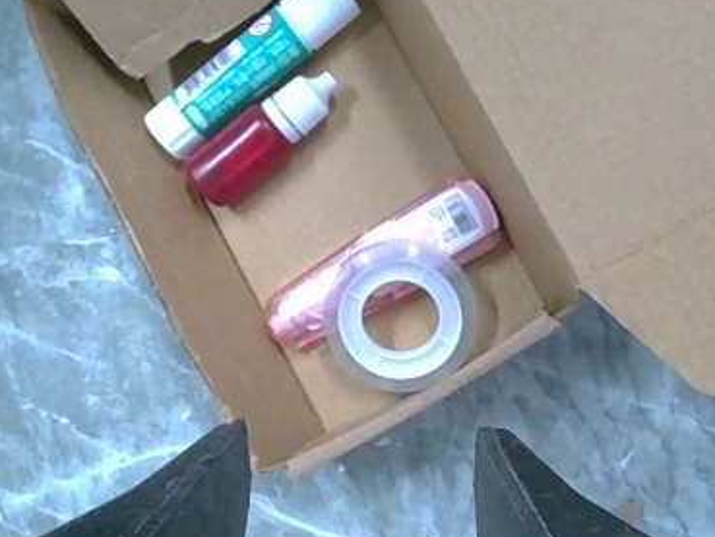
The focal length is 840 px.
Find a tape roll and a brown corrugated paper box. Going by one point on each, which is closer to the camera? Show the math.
Tape roll: pixel (394, 268), depth ≈ 26.8 cm
Brown corrugated paper box: pixel (638, 47), depth ≈ 21.8 cm
Comparison: 21.8 < 26.8
Answer: brown corrugated paper box
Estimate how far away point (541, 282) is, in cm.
26.4
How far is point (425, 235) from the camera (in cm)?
27.2
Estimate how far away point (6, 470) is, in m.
0.32
